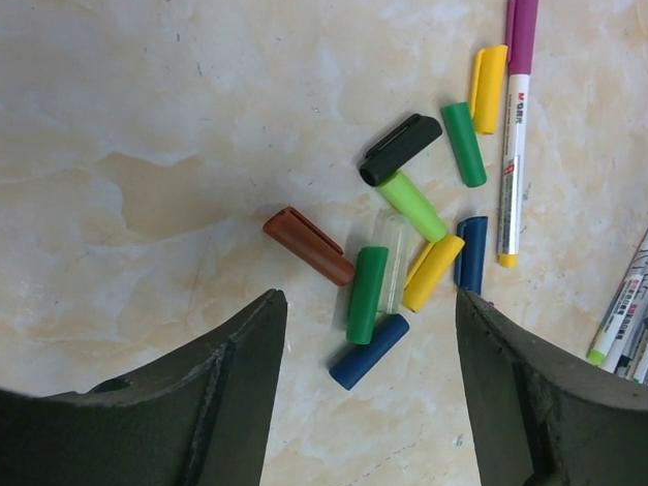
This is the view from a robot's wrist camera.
**Question:** What's the as-the-crow-flies distance from the blue cap near 370,351 to the spot at 253,348?
**Answer:** Roughly 9.6 cm.

**Question:** I'd like to know the distance between the spot at 456,461 and the spot at 347,176.
**Answer:** Estimated: 17.7 cm.

**Question:** Is the spot at 646,94 further away from the camera than the blue cap near 370,351?
**Answer:** Yep.

**Question:** Quick one: depth of the spot at 32,322?
**Answer:** Roughly 14.4 cm.

